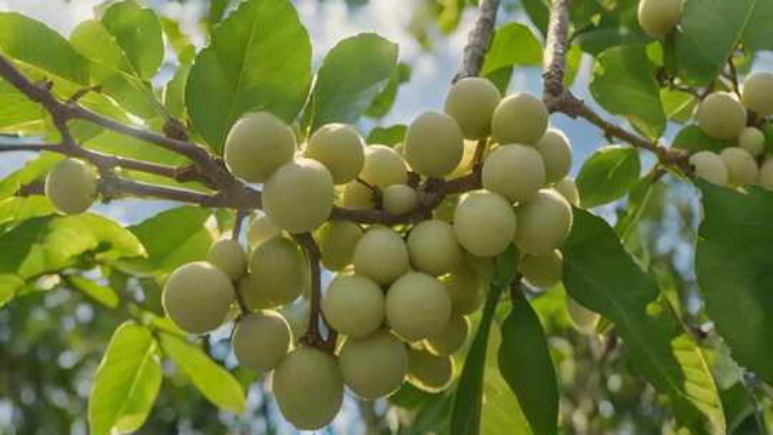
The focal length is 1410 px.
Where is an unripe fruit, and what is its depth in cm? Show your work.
Position in the image: (299, 196)
Opposite edges: (279, 226), (319, 163)
Span in the image = sqrt((319 - 279)^2 + (226 - 163)^2) = 75 px
Real span: about 2.3 cm
Distance from the camera = focal length * real span / span in the image = 1410 * 2.3 / 75 = 43.2 cm
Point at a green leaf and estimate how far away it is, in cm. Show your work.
Position in the image: (351, 79)
Opposite edges: (309, 126), (385, 39)
Span in the image = sqrt((385 - 309)^2 + (126 - 39)^2) = 116 px
Real span: about 4.3 cm
Distance from the camera = focal length * real span / span in the image = 1410 * 4.3 / 116 = 52.3 cm
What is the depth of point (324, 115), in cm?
50.9
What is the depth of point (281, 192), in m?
0.441
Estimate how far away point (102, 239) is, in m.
0.577
